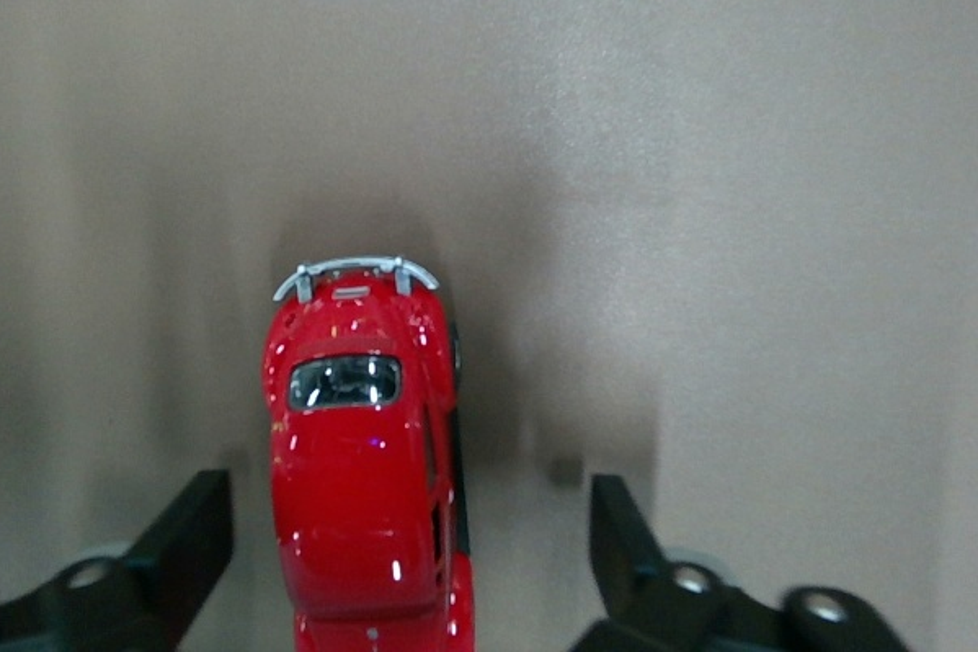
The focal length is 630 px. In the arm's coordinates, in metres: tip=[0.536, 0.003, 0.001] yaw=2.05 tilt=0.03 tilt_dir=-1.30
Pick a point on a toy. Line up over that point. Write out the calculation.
Toy: pixel (361, 473)
Where the gripper would land: (417, 492)
Offset right in the image: about -0.008 m
Offset up in the image: about 0.021 m
Image right, in the arm's axes = (cos(yaw), sin(yaw)) = (cos(2.05), sin(2.05)) = (-0.461, 0.887)
Image up, in the arm's axes = (-sin(yaw), cos(yaw)) = (-0.887, -0.461)
Move = offset right * image right + offset up * image up = -0.008 * (-0.461, 0.887) + 0.021 * (-0.887, -0.461) = (-0.015, -0.017) m
Target = tip + move = (0.536, 0.003) + (-0.015, -0.017) = (0.521, -0.014) m
Distance to move = sqrt((-0.015)^2 + (-0.017)^2) = 0.023 m
Lined up before the move (within 0.02 m)? 0.023 >= 0.02, so no
